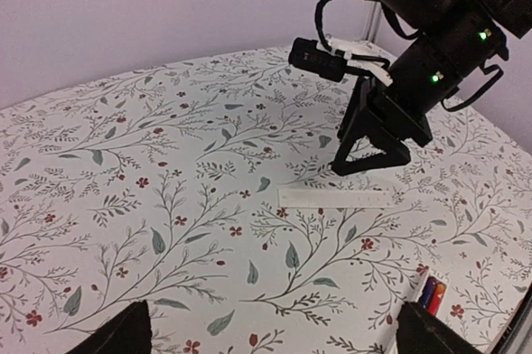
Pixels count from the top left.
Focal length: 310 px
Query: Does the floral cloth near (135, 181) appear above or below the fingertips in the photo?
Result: above
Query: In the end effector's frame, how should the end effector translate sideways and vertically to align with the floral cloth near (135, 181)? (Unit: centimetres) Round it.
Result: left: 17 centimetres; down: 8 centimetres
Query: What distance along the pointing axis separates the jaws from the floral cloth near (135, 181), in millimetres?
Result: 252 millimetres
